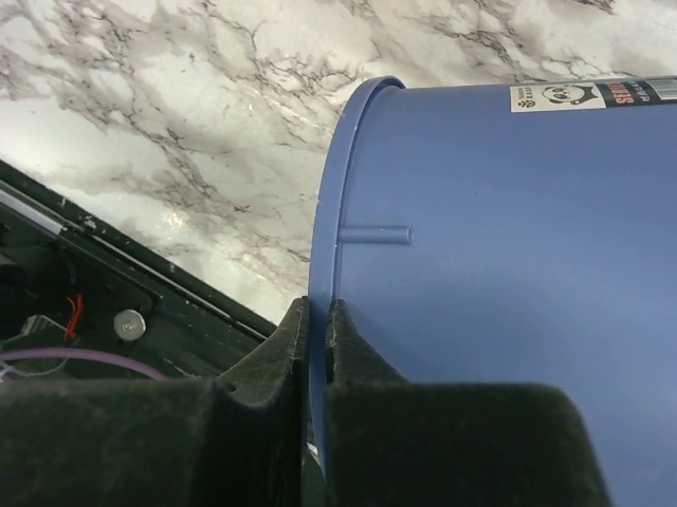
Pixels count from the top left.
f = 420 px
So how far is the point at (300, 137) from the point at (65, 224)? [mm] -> 236 mm.
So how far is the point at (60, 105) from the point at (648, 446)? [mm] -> 463 mm.
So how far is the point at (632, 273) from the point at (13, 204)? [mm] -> 476 mm.
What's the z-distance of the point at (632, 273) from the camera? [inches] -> 4.7 in.
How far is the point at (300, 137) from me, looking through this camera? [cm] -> 36.1 cm.
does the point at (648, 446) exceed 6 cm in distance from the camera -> Yep.
